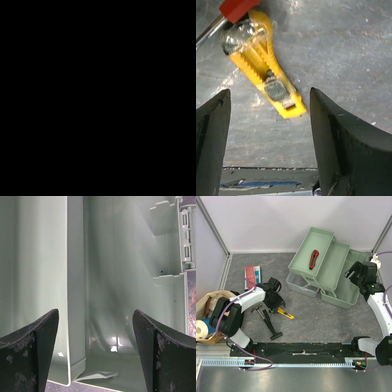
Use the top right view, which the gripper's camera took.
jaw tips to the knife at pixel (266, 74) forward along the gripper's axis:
22 millimetres
